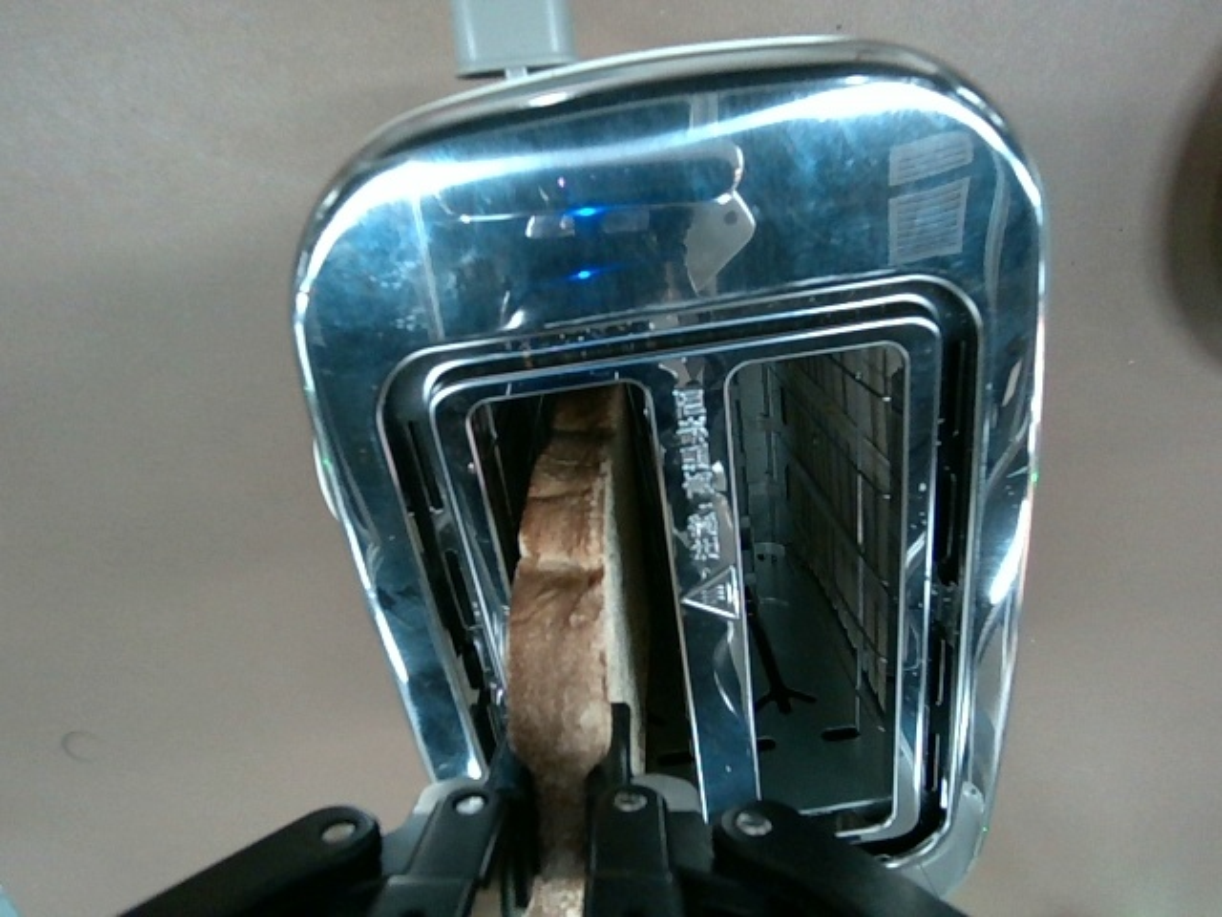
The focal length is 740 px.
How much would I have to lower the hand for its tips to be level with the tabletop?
approximately 7.7 in
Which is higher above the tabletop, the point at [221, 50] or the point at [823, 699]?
the point at [823, 699]
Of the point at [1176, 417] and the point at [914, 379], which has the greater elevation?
the point at [914, 379]
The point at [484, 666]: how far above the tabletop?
approximately 7.0 in
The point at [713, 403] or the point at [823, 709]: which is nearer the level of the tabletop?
the point at [823, 709]
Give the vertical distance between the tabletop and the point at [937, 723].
approximately 7.1 in
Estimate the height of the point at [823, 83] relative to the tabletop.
approximately 7.1 in
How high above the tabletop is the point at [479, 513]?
approximately 7.1 in
